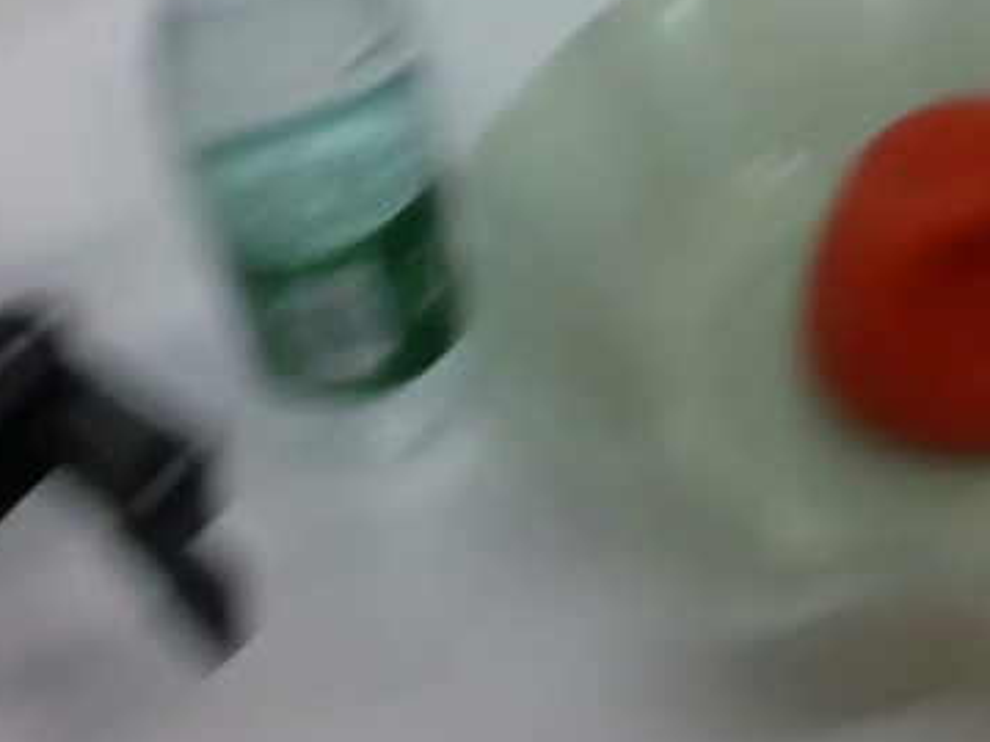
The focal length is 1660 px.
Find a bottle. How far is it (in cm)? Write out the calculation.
Location: (296, 78)
Edge pixels: (170, 102), (419, 55)
Size in the image = √((419 − 170)² + (102 − 55)²) = 253 px
Real size ≈ 5.8 cm
Distance = focal length × real size ÷ size in the image = 1660 × 5.8 ÷ 253 = 38.1 cm
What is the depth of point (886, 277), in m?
0.386
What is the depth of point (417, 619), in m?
0.399
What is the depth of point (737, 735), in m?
0.371
